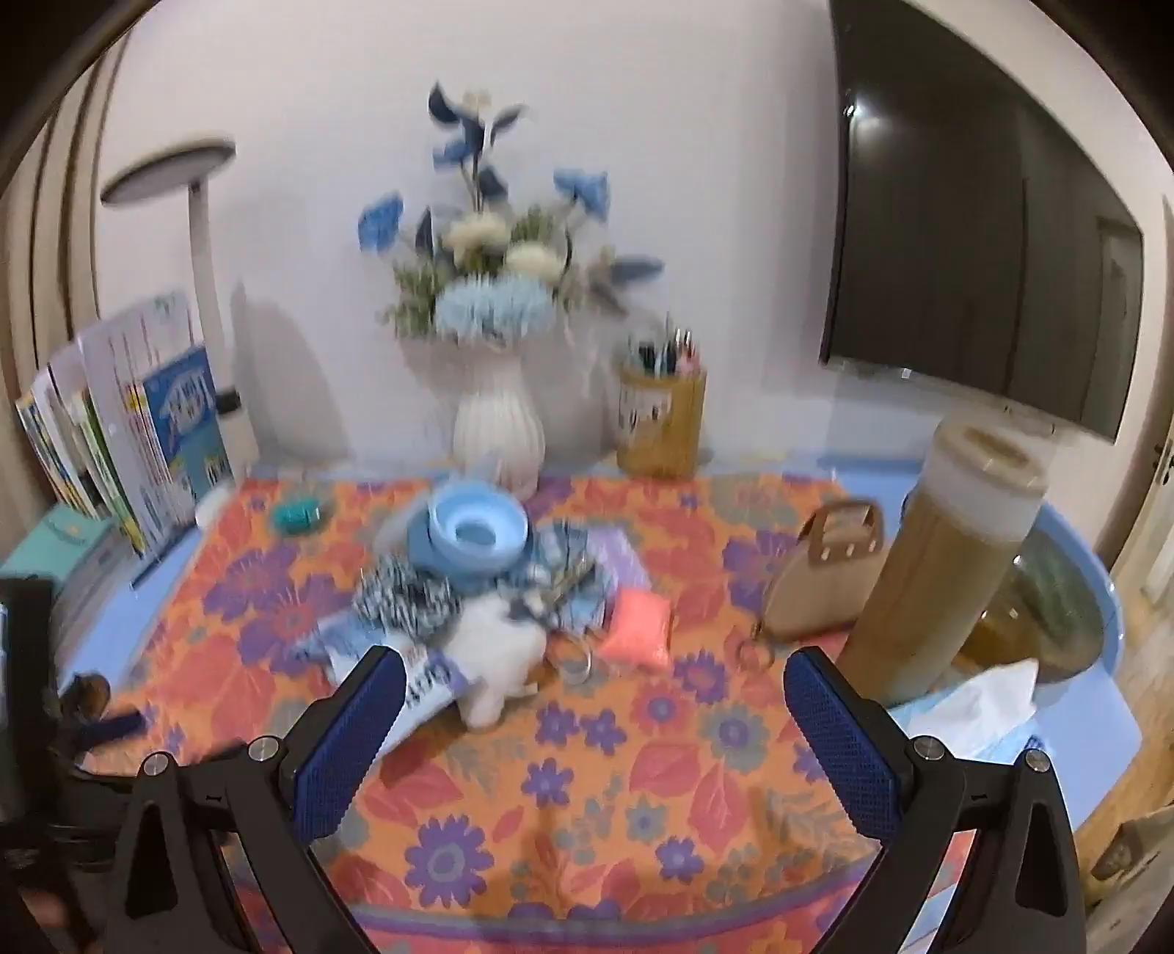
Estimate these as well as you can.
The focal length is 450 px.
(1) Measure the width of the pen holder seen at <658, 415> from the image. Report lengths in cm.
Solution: 9.1 centimetres
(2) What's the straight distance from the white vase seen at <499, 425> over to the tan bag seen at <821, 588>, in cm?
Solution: 30.7 centimetres
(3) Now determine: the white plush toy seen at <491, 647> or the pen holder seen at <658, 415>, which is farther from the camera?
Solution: the pen holder
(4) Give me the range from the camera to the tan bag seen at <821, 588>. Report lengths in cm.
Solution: 29.0 centimetres
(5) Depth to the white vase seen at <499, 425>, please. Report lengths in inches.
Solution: 16.1 inches
